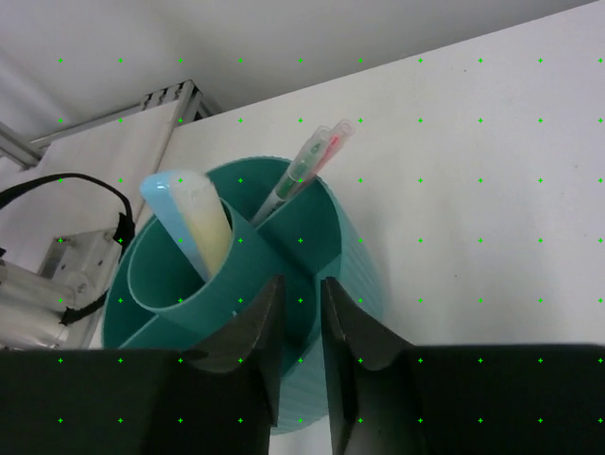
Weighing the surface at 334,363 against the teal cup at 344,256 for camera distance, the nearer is the surface at 334,363.
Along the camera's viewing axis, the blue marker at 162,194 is 166 millimetres out.
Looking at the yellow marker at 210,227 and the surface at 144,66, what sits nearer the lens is the yellow marker at 210,227.
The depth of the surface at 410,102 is 332 millimetres.
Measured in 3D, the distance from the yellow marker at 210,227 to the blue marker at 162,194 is 25 millimetres.
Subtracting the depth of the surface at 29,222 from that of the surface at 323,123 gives -134 millimetres.
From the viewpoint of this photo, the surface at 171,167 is 437 millimetres away.
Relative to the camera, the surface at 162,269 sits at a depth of 200 millimetres.
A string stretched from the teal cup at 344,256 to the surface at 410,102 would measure 225 millimetres.
